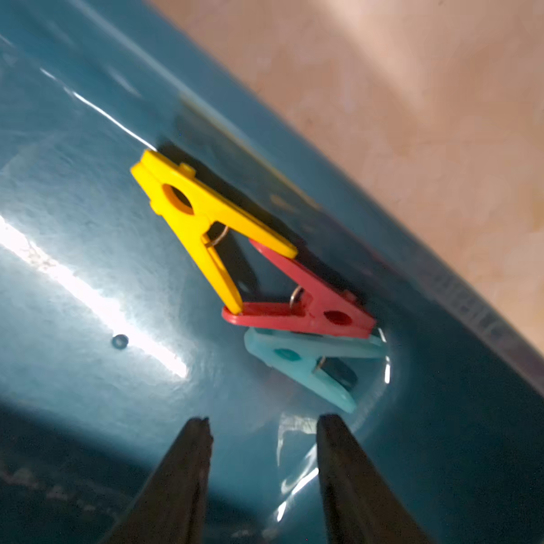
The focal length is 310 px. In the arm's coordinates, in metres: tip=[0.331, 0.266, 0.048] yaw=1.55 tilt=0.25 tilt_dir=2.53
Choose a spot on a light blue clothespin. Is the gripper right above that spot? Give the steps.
Light blue clothespin: at (294, 354)
Spot straight below the gripper: (248, 376)
Offset right in the picture ~ 0.019 m
Offset up in the picture ~ 0.011 m
Picture right, in the arm's axes = (cos(yaw), sin(yaw)) = (cos(1.55), sin(1.55)) = (0.021, 1.000)
Picture up, in the arm's axes = (-sin(yaw), cos(yaw)) = (-1.000, 0.021)
Move = offset right * picture right + offset up * picture up = 0.019 * (0.021, 1.000) + 0.011 * (-1.000, 0.021) = (-0.011, 0.019) m
Target = tip + move = (0.331, 0.266) + (-0.011, 0.019) = (0.320, 0.285) m
Length of the move = sqrt((-0.011)**2 + 0.019**2) = 0.022 m
Lined up (within 0.02 m)? 0.022 >= 0.02, so no
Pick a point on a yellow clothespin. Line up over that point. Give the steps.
Yellow clothespin: at (191, 216)
Spot straight below the gripper: (248, 376)
Offset right in the picture ~ -0.019 m
Offset up in the picture ~ 0.064 m
Picture right, in the arm's axes = (cos(yaw), sin(yaw)) = (cos(1.55), sin(1.55)) = (0.021, 1.000)
Picture up, in the arm's axes = (-sin(yaw), cos(yaw)) = (-1.000, 0.021)
Move = offset right * picture right + offset up * picture up = -0.019 * (0.021, 1.000) + 0.064 * (-1.000, 0.021) = (-0.064, -0.018) m
Target = tip + move = (0.331, 0.266) + (-0.064, -0.018) = (0.267, 0.248) m
Length of the move = sqrt((-0.064)**2 + (-0.018)**2) = 0.066 m
Already lined up (within 0.02 m)? 0.066 >= 0.02, so no
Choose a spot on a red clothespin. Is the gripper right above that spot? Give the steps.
Red clothespin: at (325, 312)
Spot straight below the gripper: (248, 376)
Offset right in the picture ~ 0.027 m
Offset up in the picture ~ 0.030 m
Picture right, in the arm's axes = (cos(yaw), sin(yaw)) = (cos(1.55), sin(1.55)) = (0.021, 1.000)
Picture up, in the arm's axes = (-sin(yaw), cos(yaw)) = (-1.000, 0.021)
Move = offset right * picture right + offset up * picture up = 0.027 * (0.021, 1.000) + 0.030 * (-1.000, 0.021) = (-0.029, 0.028) m
Target = tip + move = (0.331, 0.266) + (-0.029, 0.028) = (0.302, 0.294) m
Length of the move = sqrt((-0.029)**2 + 0.028**2) = 0.040 m
Lined up (within 0.02 m)? 0.040 >= 0.02, so no
